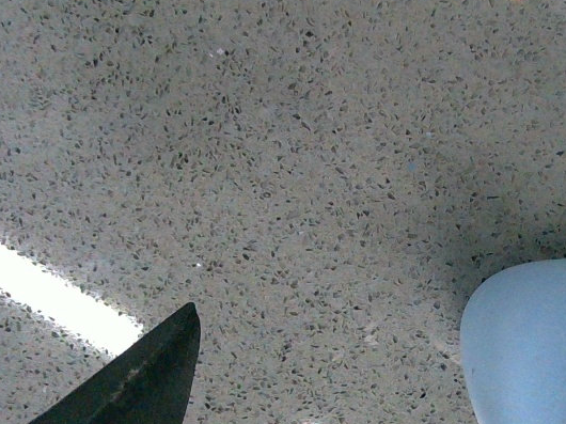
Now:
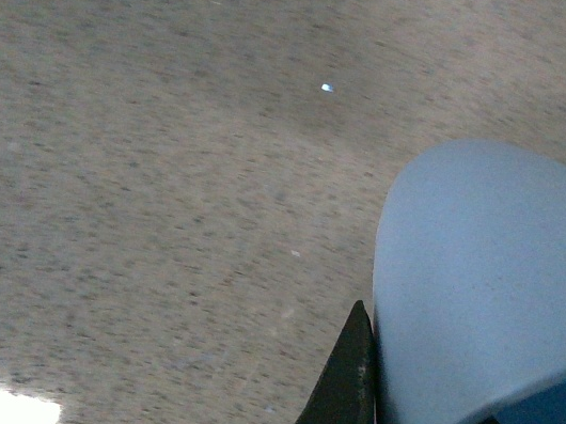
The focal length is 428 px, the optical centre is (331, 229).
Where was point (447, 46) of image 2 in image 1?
out of view
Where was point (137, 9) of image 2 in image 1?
out of view
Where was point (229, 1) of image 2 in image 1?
out of view
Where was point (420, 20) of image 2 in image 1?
out of view
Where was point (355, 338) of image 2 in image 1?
on the gripper
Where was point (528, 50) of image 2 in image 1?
out of view
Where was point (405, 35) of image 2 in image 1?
out of view
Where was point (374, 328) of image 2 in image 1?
on the gripper
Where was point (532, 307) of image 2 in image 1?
moved
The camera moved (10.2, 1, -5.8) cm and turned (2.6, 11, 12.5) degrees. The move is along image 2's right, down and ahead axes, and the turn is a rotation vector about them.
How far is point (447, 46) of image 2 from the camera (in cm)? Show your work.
Same point in image 1: out of view, so can't triangulate
Estimated depth ~ 26.2 cm
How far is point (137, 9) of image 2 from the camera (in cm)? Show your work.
Same point in image 1: out of view, so can't triangulate
Estimated depth ~ 23.2 cm
